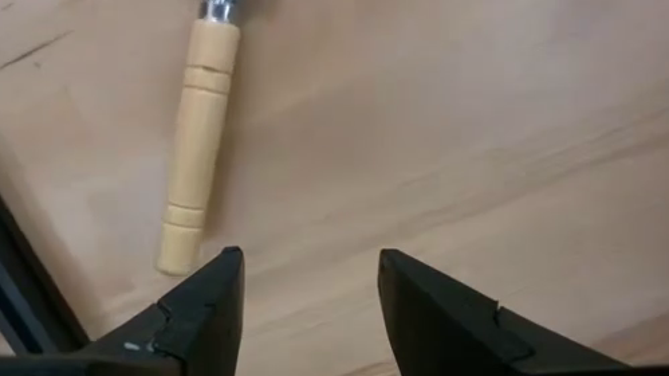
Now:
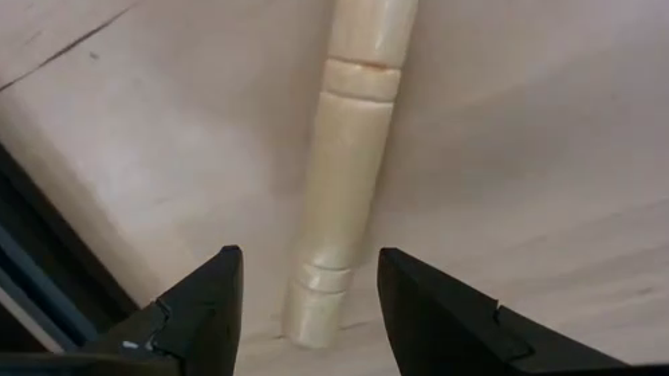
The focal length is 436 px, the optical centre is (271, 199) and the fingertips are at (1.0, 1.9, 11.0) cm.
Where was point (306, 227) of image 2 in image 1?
[171, 178]
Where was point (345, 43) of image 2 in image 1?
[194, 57]
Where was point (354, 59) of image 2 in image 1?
[200, 66]
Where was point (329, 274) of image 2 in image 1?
[188, 212]
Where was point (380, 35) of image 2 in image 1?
[215, 52]
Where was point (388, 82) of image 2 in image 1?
[223, 81]
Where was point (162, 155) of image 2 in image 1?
[79, 139]
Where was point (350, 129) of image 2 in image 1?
[198, 109]
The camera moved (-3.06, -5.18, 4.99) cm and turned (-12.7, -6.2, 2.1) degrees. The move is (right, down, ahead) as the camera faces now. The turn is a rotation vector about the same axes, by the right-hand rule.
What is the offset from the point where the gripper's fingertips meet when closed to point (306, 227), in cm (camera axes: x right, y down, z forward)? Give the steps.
Match in image 1: (171, 178)
Lens distortion: small
Without the rotation = (171, 178) rotated by (12.7, 6.2, -2.1) degrees = (215, 83)
Shift in y = 83 - 227 = -144 px
Pixels from centre = 83 - 199 = -116 px
Depth = (focal length · move down - pixels from centre · move ahead) / shift = (436 · (-5.18) - (-116) · 4.99) / (-144) = (-2258.48 - (-578.84)) / (-144) = -1679.64 / (-144) = 11.7 cm
Right of the camera = (x - centre x) · depth / focal length = (306 - 271) · 11.7 / 436 = 0.9 cm
Down from the camera = (y - centre y) · depth / focal length = (227 - 199) · 11.7 / 436 = 0.8 cm
From the fingertips = (right, down, depth) - fingertips = (0.9, 0.8, 11.7) - (1.0, 1.9, 11.0) = (-0.1, -1.1, 0.7) cm
If I closed now, would that point be between the fingertips? maybe
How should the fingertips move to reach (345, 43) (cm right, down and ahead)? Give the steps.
Match in image 1: (194, 57)
Lens distortion: small
Without the rotation = (194, 57) rotated by (12.7, 6.2, -2.1) degrees = (229, -55)
Shift in x = 229 - 345 = -116 px
Pixels from centre = 229 - 271 = -42 px
Depth = (focal length · move right - pixels from centre · move ahead) / shift = (436 · (-3.06) - (-42) · 4.99) / (-116) = (-1334.16 - (-209.58)) / (-116) = -1124.58 / (-116) = 9.7 cm
Right of the camera = (x - centre x) · depth / focal length = (345 - 271) · 9.7 / 436 = 1.6 cm
Down from the camera = (y - centre y) · depth / focal length = (43 - 199) · 9.7 / 436 = -3.5 cm
From the fingertips = (right, down, depth) - fingertips = (1.6, -3.5, 9.7) - (1.0, 1.9, 11.0) = (0.6, -5.4, -1.3) cm
If I closed now, would that point be between the fingertips? no
